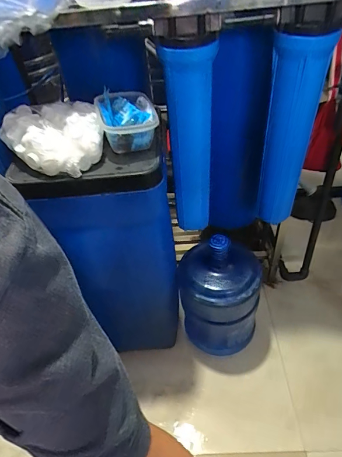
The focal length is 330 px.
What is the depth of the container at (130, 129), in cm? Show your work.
Edges: (101, 120), (159, 120)
True span ≈ 12.6 cm
Span in pixels = 159 - 101 = 58 px
Distance = focal length · true span / span in pixels = 330 · 12.6 / 58 = 71.7 cm
